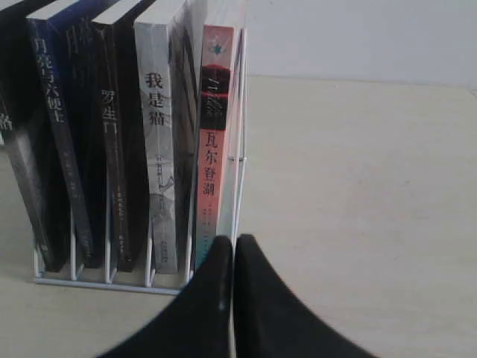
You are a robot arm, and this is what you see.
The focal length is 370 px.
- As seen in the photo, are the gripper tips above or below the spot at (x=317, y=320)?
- above
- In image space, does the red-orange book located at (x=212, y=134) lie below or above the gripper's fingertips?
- above
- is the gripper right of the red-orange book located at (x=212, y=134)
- yes
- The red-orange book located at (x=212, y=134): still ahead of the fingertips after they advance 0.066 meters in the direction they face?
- yes
